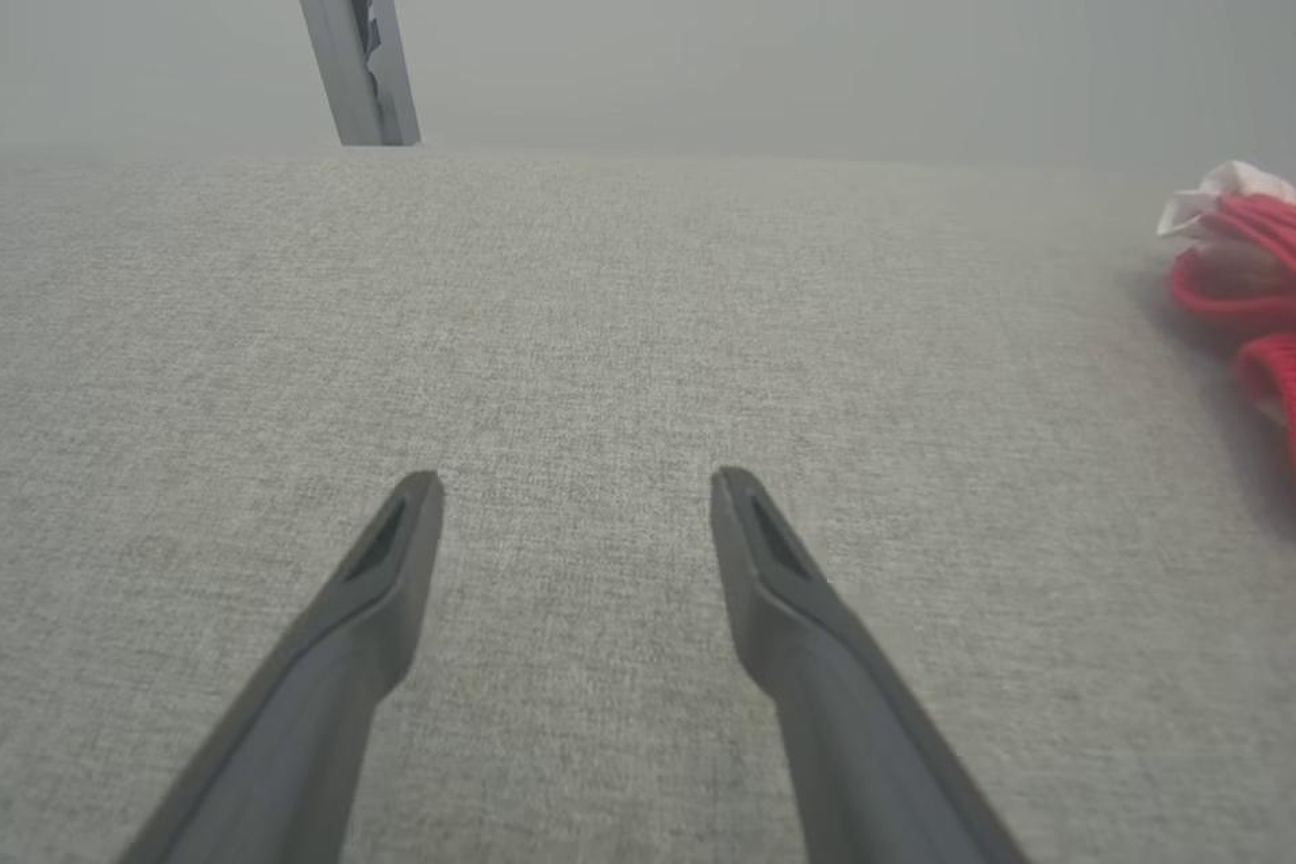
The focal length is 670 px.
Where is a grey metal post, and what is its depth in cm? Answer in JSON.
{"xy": [345, 12], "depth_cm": 52.9}
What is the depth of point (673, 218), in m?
0.236
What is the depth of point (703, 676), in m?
0.114
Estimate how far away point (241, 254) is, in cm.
21.8
